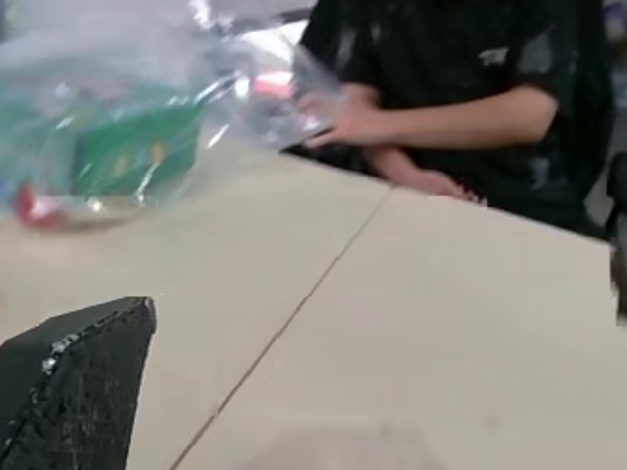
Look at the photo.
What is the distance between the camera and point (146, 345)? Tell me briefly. About 0.099 meters from the camera.
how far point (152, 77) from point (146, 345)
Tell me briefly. Estimated: 0.578 meters.
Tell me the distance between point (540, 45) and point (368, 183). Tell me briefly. 0.504 meters or so.
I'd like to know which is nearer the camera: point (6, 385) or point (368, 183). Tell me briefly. Point (6, 385) is closer.
